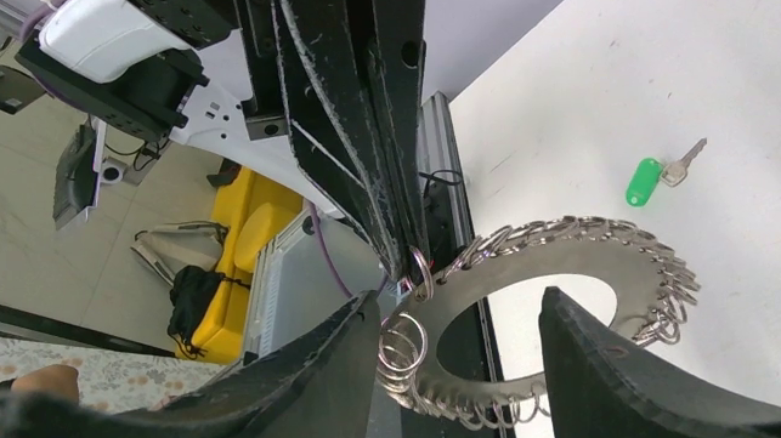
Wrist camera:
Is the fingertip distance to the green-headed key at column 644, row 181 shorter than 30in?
yes
